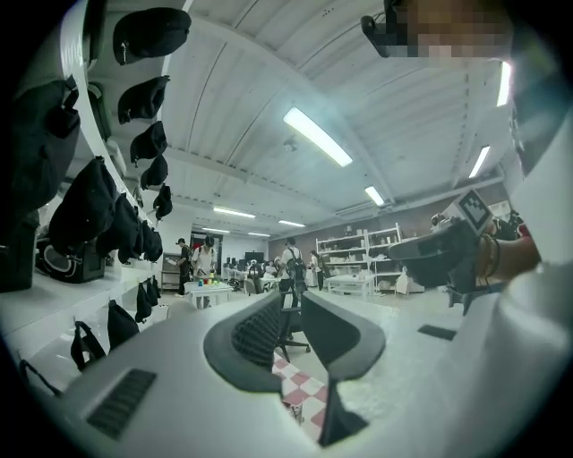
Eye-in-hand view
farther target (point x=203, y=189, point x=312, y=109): Point x=203, y=189
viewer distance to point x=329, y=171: 256 cm
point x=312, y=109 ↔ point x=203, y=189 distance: 295 cm
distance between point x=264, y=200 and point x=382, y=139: 312 cm
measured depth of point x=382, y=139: 164 cm
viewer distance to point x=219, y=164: 217 cm
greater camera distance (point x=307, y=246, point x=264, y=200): Point x=307, y=246
